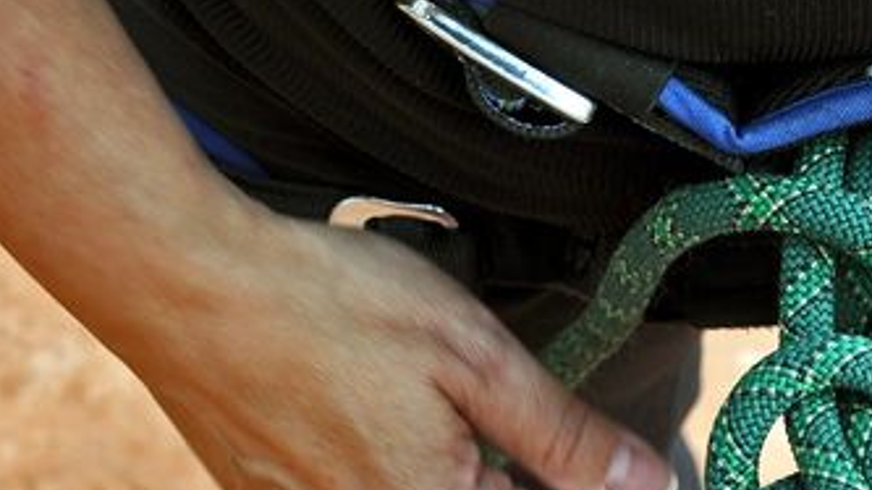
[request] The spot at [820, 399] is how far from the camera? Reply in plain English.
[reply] The spot at [820, 399] has a depth from the camera of 81.4 cm.
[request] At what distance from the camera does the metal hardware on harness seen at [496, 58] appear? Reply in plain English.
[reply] The metal hardware on harness seen at [496, 58] sits 81.1 cm from the camera.
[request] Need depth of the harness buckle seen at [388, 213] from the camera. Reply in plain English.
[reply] The harness buckle seen at [388, 213] has a depth from the camera of 90.6 cm.
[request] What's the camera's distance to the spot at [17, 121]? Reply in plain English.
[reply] Measured from the camera, the spot at [17, 121] is 84.7 cm away.
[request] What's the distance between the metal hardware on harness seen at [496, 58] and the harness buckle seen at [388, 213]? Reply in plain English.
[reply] The distance of the metal hardware on harness seen at [496, 58] from the harness buckle seen at [388, 213] is about 10.8 cm.
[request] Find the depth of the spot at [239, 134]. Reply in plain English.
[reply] The estimated depth of the spot at [239, 134] from the camera is 92.2 cm.
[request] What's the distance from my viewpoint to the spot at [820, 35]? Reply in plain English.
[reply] The scene depth at the spot at [820, 35] is 80.5 cm.
